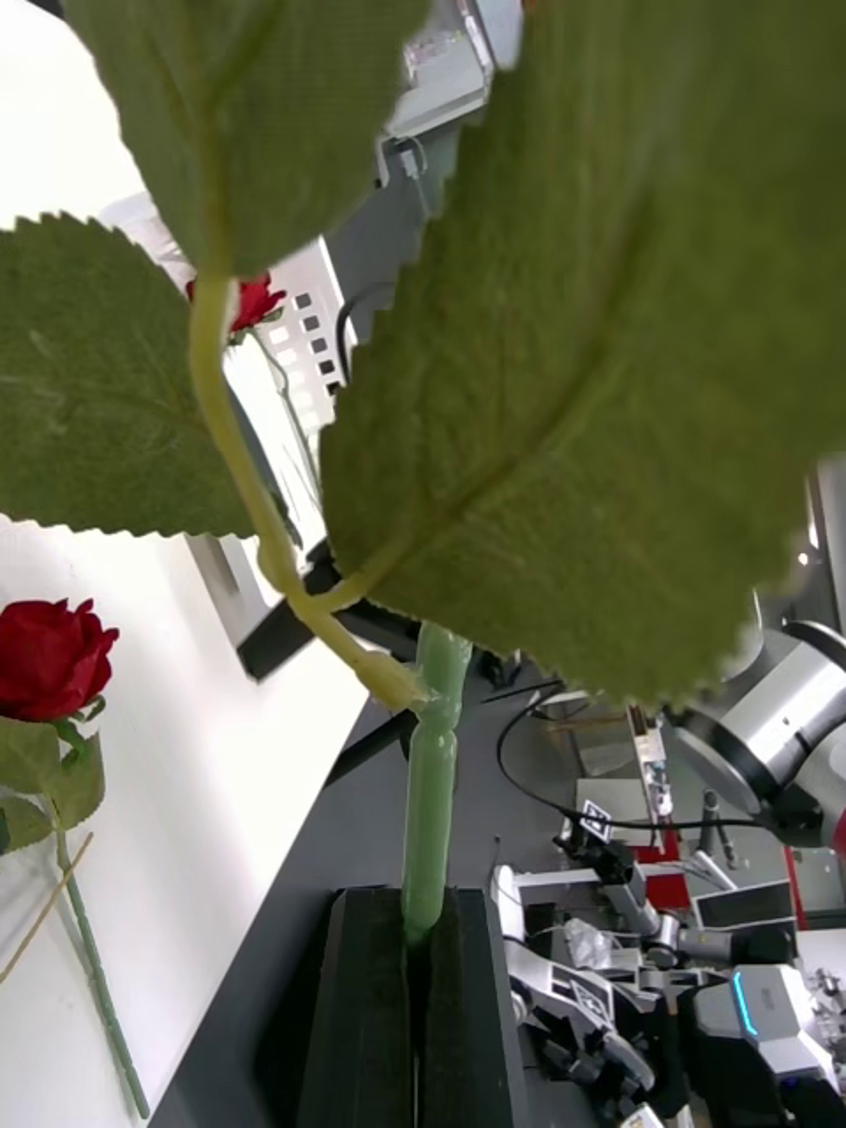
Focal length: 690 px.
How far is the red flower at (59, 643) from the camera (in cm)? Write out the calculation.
Real size ≈ 6.3 cm
Edge pixels: (59, 601), (59, 716)
Size in the image = 716 − 601 = 115 px
Distance from the camera = focal length × real size / size in the image = 690 × 6.3 / 115 = 37.8 cm
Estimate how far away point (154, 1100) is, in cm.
42.1
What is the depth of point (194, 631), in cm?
56.6
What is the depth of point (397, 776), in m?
2.71
